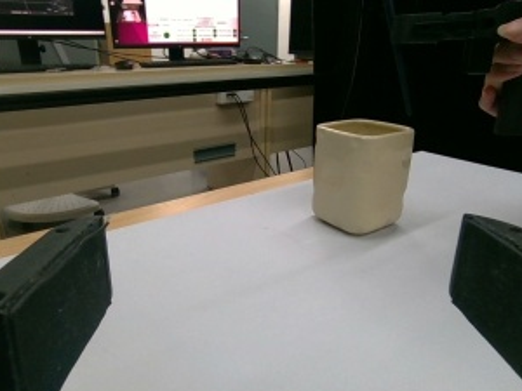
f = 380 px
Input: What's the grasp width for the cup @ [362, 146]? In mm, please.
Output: about 97 millimeters
